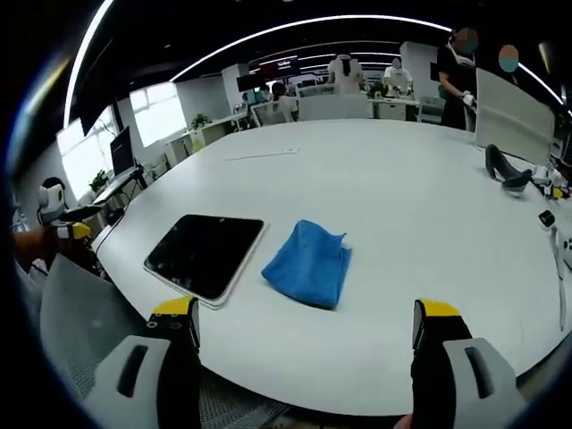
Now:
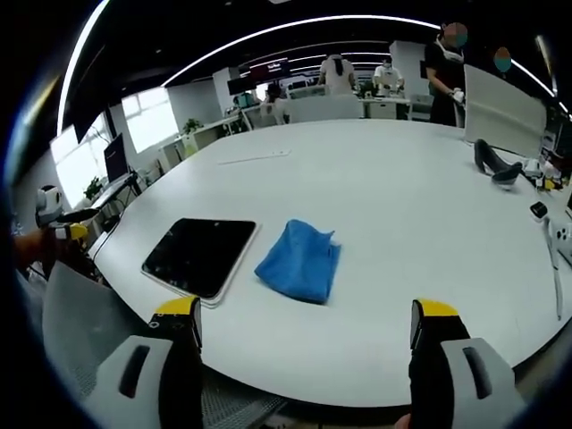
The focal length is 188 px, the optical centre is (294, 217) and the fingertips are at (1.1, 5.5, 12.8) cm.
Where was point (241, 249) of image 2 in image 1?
[248, 249]
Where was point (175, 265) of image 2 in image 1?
[178, 263]
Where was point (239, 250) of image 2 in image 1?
[246, 250]
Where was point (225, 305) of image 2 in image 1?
[229, 306]
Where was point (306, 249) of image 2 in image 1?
[316, 251]
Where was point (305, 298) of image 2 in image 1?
[313, 302]
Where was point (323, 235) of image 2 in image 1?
[333, 237]
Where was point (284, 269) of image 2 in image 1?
[292, 272]
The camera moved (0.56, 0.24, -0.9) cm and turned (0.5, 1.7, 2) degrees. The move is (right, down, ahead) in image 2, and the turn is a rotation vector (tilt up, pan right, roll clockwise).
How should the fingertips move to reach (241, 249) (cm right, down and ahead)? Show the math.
Match in image 1: (248, 249)
Lens distortion: small
Corrected for the turn = (248, 249) rotated by (-0.5, -1.7, -2) degrees = (243, 253)
Shift in y = 253 − 249 = 4 px, too small to triangulate
Depth ≈ 27.1 cm
Right of the camera ≈ -8.0 cm
Down from the camera ≈ 4.9 cm
Offset = (right, down, depth) − fingertips = (-8.0, 4.9, 27.1) − (1.1, 5.5, 12.8) = (-9.1, -0.6, 14.3) cm
If I closed now, would that point be between the fingertips? no
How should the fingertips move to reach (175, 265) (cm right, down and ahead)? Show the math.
Match in image 1: (178, 263)
Lens distortion: too large to triangulate
Depth ≈ 26.7 cm
Right of the camera ≈ -20.4 cm
Down from the camera ≈ 8.3 cm
Offset = (right, down, depth) − fingertips = (-20.4, 8.3, 26.7) − (1.1, 5.5, 12.8) = (-21.5, 2.8, 13.9) cm
If I closed now, would that point be between the fingertips? no
